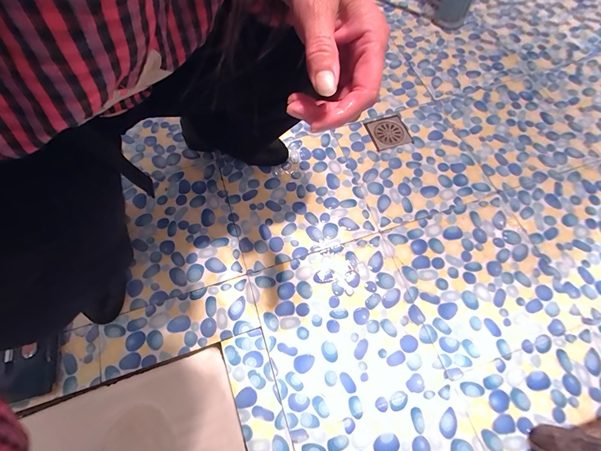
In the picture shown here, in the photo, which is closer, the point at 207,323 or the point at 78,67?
the point at 78,67

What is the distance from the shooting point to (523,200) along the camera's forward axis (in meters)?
0.650

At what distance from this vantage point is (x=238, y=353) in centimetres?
52.7

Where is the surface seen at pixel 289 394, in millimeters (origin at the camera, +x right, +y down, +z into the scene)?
(-20, 303, 501)

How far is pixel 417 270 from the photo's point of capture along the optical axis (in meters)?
0.585

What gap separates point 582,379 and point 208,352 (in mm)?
688

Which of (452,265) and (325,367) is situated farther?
(452,265)

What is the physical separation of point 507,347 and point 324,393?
1.168ft

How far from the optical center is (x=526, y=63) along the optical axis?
85.0 cm

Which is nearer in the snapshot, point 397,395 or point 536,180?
point 397,395

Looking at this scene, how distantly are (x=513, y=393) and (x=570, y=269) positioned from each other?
0.953ft

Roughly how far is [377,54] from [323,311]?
1.513 ft

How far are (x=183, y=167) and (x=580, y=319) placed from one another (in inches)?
35.55

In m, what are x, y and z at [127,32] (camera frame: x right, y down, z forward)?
(-0.106, -0.118, 0.171)

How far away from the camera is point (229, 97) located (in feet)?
1.865

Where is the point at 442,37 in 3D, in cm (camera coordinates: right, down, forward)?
(44.9, -59.5, 88.5)

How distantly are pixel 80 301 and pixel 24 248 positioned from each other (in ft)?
0.463

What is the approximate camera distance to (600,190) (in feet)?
2.186

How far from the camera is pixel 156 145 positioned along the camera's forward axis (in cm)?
71.1

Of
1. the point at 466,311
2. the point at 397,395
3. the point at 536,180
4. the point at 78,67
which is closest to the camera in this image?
the point at 78,67

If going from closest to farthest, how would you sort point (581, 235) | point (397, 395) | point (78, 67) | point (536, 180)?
1. point (78, 67)
2. point (397, 395)
3. point (581, 235)
4. point (536, 180)

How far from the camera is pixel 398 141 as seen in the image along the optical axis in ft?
2.349

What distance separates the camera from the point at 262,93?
1.783 feet
